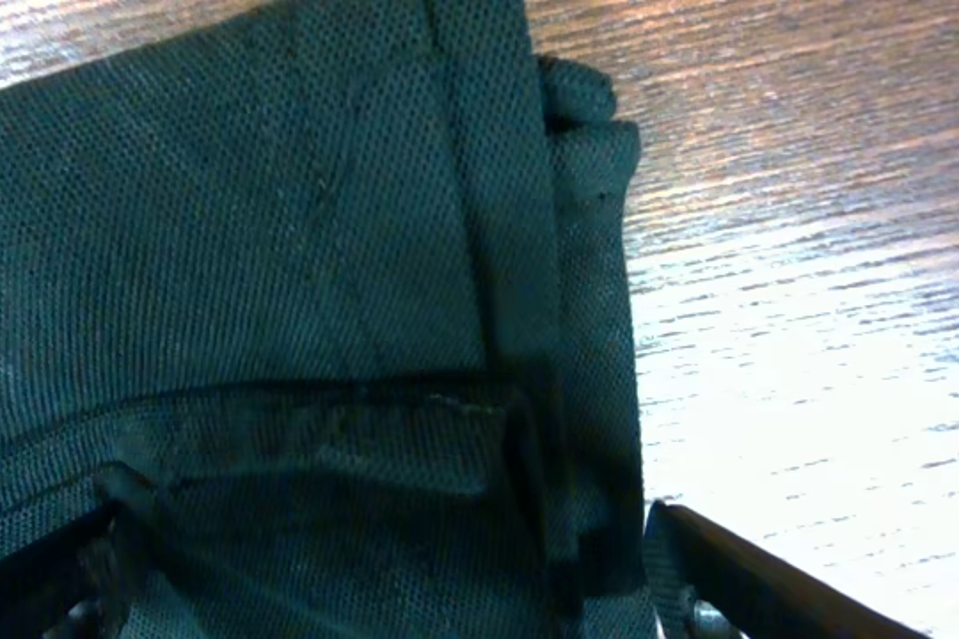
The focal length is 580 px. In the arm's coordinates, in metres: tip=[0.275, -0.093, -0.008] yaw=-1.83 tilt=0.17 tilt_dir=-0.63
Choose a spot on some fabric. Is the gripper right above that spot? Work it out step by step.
Fabric: pixel (297, 197)
Going straight down, the gripper lands at: (394, 529)
Error right in the image ≈ -0.013 m
Error up in the image ≈ 0.053 m
Image right, in the arm's axes = (cos(yaw), sin(yaw)) = (cos(-1.83), sin(-1.83)) = (-0.256, -0.967)
Image up, in the arm's axes = (-sin(yaw), cos(yaw)) = (0.967, -0.256)
Move = error right × image right + error up × image up = -0.013 × (-0.256, -0.967) + 0.053 × (0.967, -0.256) = (0.055, -0.001) m
New position = tip + move = (0.275, -0.093) + (0.055, -0.001) = (0.330, -0.094) m
Distance to move = √(0.055² + (-0.001)²) = 0.055 m
Lined up (within 0.02 m)? 0.055 ≥ 0.02, so no
